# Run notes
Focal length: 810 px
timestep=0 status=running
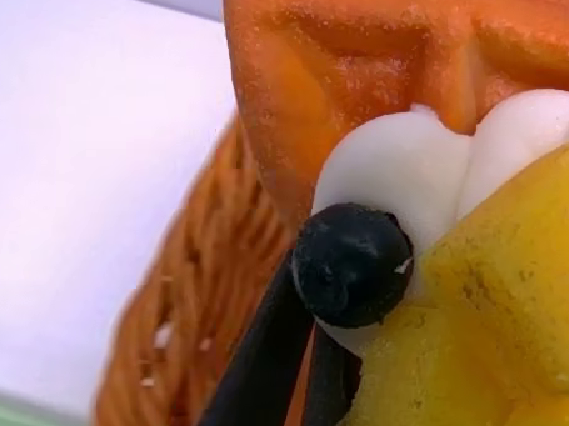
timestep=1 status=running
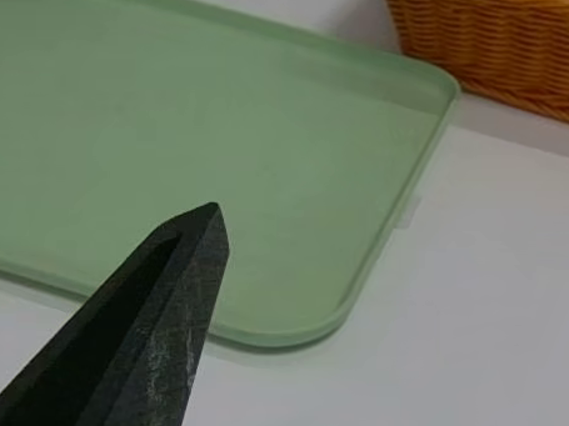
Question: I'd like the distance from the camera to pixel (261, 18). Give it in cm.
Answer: 57.8

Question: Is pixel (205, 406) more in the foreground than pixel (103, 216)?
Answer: yes

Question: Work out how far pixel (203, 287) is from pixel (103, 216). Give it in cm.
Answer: 27.6

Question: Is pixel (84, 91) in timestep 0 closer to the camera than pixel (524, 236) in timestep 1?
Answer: yes

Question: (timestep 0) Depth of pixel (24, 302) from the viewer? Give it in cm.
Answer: 28.1

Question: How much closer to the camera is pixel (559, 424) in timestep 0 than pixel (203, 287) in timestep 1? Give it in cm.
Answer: 4.0

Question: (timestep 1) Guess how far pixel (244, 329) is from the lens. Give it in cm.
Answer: 32.1

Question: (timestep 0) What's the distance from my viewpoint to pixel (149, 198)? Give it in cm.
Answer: 29.9

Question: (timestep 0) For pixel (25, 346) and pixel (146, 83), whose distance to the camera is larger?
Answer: pixel (146, 83)

